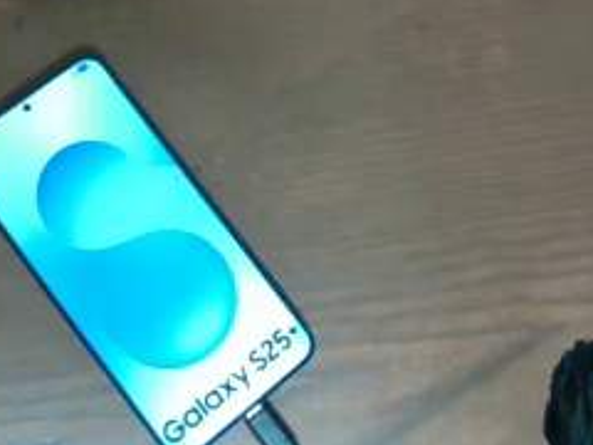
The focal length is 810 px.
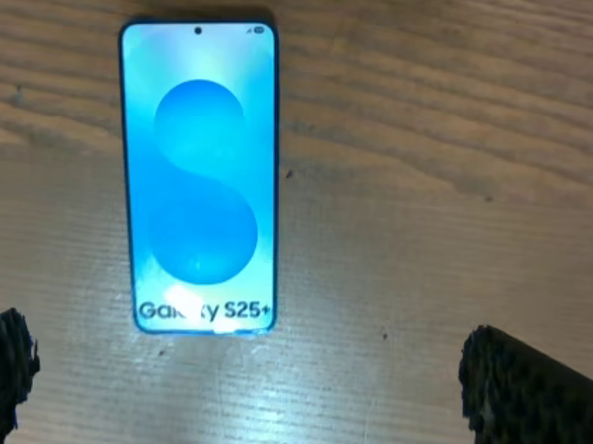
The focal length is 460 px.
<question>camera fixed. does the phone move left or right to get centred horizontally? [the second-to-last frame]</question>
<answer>right</answer>
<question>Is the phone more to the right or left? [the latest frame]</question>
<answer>left</answer>
